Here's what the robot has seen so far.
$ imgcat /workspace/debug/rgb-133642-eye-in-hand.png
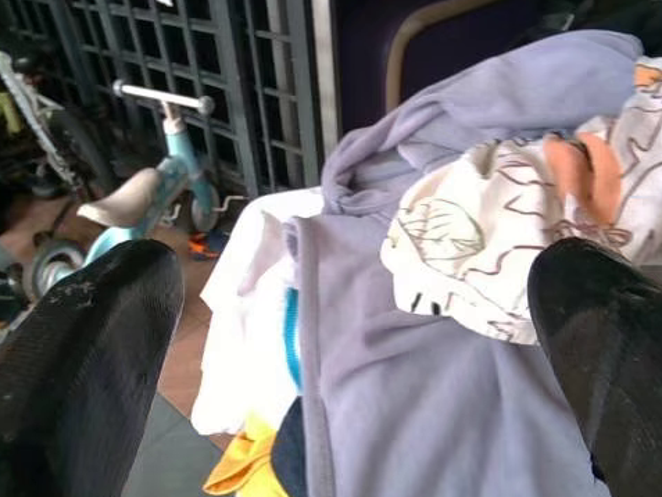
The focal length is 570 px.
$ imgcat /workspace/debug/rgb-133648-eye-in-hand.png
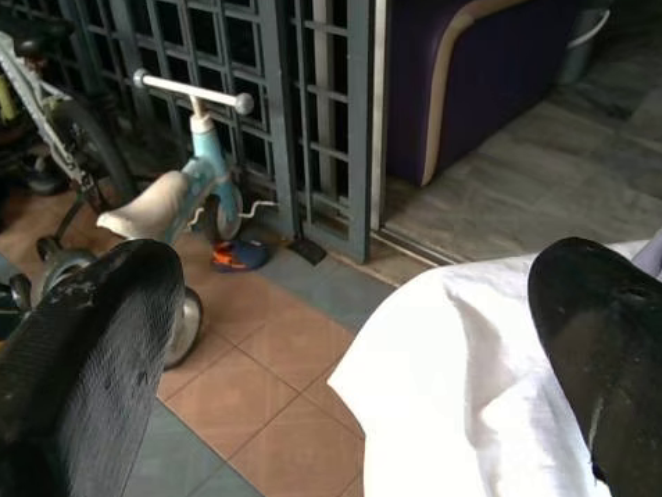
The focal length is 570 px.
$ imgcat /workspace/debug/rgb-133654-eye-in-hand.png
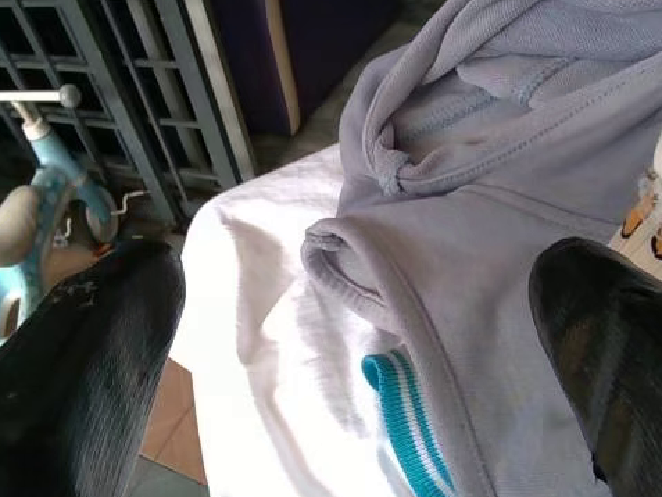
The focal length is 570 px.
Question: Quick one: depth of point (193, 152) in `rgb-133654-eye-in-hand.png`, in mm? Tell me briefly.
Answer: Point (193, 152) in `rgb-133654-eye-in-hand.png` sits 1156 mm from the camera.

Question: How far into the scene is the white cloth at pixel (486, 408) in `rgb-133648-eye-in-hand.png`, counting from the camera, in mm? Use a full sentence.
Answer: The white cloth at pixel (486, 408) in `rgb-133648-eye-in-hand.png` is at a depth of 309 mm.

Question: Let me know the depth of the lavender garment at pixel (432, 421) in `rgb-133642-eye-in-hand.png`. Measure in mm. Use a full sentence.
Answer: The camera sees the lavender garment at pixel (432, 421) in `rgb-133642-eye-in-hand.png` at a depth of 256 mm.

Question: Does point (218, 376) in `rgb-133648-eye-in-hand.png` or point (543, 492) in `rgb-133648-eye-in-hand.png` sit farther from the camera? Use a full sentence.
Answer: Of point (218, 376) in `rgb-133648-eye-in-hand.png` and point (543, 492) in `rgb-133648-eye-in-hand.png`, the camera is farther from point (218, 376) in `rgb-133648-eye-in-hand.png`.

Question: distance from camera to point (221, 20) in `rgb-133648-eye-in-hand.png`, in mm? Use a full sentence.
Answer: Looking through the camera, point (221, 20) in `rgb-133648-eye-in-hand.png` is about 1151 mm away.

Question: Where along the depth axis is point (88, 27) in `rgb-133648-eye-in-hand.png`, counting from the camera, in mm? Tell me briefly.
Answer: Measured from the camera, point (88, 27) in `rgb-133648-eye-in-hand.png` is 1441 mm away.

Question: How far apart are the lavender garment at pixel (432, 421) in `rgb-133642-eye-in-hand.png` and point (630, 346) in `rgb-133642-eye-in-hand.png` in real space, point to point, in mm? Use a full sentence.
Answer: The estimated distance from point (630, 346) in `rgb-133642-eye-in-hand.png` to the lavender garment at pixel (432, 421) in `rgb-133642-eye-in-hand.png` is 194 mm.

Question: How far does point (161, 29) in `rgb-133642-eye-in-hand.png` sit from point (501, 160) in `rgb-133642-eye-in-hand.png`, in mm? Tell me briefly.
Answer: Straight-line distance, point (501, 160) in `rgb-133642-eye-in-hand.png` to point (161, 29) in `rgb-133642-eye-in-hand.png`: 1280 mm.

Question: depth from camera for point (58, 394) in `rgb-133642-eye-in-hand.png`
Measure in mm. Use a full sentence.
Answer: The estimated depth of point (58, 394) in `rgb-133642-eye-in-hand.png` from the camera is 61 mm.

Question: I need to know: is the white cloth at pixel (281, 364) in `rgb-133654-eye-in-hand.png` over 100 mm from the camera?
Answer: Yes.

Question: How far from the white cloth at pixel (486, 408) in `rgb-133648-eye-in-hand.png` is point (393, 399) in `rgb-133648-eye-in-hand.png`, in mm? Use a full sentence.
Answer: The Euclidean distance from point (393, 399) in `rgb-133648-eye-in-hand.png` to the white cloth at pixel (486, 408) in `rgb-133648-eye-in-hand.png` measures 85 mm.

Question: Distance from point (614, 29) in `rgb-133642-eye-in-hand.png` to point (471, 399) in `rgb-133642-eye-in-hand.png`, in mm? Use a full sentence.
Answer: The distance from point (471, 399) in `rgb-133642-eye-in-hand.png` to point (614, 29) in `rgb-133642-eye-in-hand.png` is 247 mm.

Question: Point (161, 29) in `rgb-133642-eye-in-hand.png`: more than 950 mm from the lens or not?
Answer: Yes.

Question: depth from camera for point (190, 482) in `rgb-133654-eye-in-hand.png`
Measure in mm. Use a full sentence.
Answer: Relative to the camera, point (190, 482) in `rgb-133654-eye-in-hand.png` sits at a depth of 885 mm.

